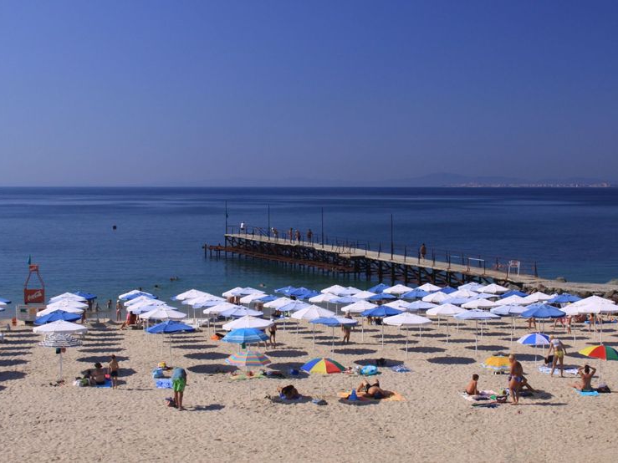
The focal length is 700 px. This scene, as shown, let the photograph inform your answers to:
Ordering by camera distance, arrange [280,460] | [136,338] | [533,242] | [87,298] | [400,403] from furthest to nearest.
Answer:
[533,242] → [87,298] → [136,338] → [400,403] → [280,460]

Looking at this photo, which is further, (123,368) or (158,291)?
(158,291)

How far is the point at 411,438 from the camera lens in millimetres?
13343

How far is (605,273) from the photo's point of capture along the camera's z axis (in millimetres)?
48222

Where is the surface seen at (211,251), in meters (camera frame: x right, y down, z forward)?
(-9.00, 1.83, 64.93)

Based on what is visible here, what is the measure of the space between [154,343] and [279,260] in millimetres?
33794

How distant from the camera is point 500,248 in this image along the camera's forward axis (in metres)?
67.3

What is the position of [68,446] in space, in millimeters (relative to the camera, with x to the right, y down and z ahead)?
(-4407, 3941, 12794)

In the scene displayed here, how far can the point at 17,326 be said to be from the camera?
1034 inches

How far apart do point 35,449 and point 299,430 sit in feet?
16.1

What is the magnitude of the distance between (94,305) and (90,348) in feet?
45.3

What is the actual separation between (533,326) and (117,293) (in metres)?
23.5

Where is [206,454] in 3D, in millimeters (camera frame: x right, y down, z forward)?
(-1830, 3964, 12455)

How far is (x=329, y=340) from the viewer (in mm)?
23303

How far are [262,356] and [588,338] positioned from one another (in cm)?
1172

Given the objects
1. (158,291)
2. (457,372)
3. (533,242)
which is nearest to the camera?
(457,372)

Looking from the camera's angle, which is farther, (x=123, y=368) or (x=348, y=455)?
(x=123, y=368)

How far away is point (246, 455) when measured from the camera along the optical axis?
12.5m

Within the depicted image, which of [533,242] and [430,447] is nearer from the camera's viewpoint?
[430,447]

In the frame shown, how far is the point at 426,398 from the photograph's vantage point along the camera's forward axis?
624 inches

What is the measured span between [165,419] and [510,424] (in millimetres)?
6983

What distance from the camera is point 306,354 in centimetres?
2084

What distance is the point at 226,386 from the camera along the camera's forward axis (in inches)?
668
